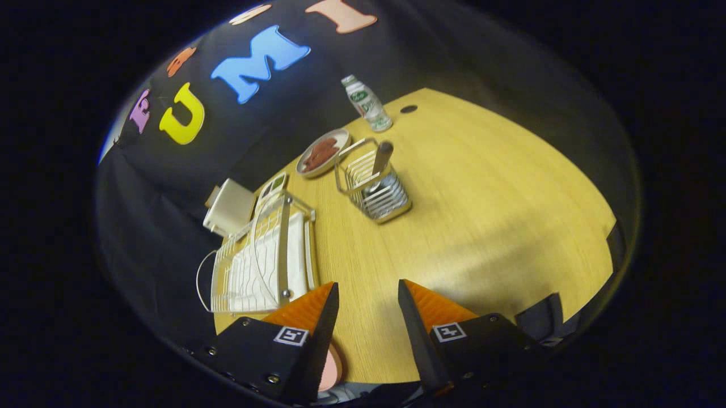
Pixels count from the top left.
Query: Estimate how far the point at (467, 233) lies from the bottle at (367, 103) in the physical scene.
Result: Measured in 3D, the distance from the bottle at (367, 103) to the point at (467, 233) is 377 millimeters.
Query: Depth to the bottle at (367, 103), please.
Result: In camera coordinates, the bottle at (367, 103) has a depth of 364 millimeters.
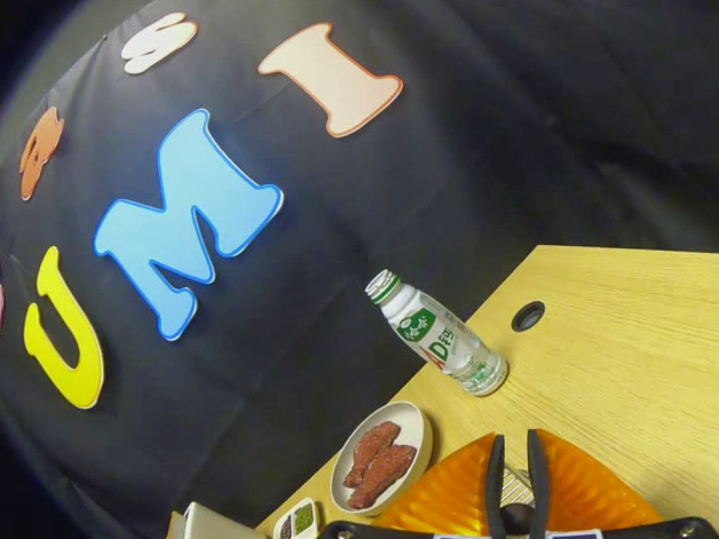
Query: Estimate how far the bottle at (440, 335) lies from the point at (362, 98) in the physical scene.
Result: Measured in 3D, the distance from the point at (362, 98) to the bottle at (440, 335) is 499 millimeters.
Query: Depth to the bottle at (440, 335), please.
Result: In camera coordinates, the bottle at (440, 335) has a depth of 368 millimeters.
